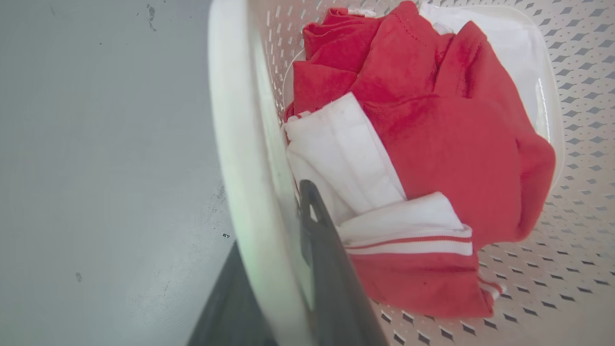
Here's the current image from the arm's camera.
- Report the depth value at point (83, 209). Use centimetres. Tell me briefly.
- In this image, the depth of point (83, 209) is roughly 36.4 cm.
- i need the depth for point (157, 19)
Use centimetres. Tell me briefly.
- Point (157, 19) sits 37.2 cm from the camera.
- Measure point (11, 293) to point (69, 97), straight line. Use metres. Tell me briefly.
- The actual distance between point (11, 293) and point (69, 97) is close to 0.318 m.
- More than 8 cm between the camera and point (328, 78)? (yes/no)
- Yes
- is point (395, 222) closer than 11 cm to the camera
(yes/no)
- No
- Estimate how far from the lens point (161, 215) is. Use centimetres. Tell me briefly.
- The depth of point (161, 215) is 37.2 cm.
